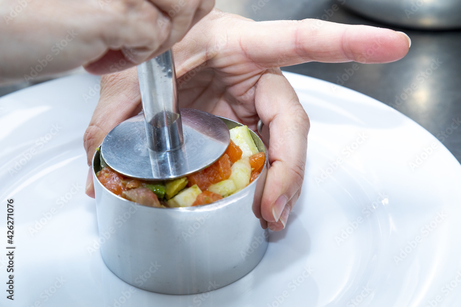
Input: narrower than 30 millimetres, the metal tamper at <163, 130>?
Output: no
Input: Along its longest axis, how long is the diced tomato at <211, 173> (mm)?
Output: approximately 22 millimetres
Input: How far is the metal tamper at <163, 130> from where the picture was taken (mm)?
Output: approximately 306 millimetres
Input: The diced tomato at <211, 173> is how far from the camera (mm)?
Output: approximately 313 millimetres
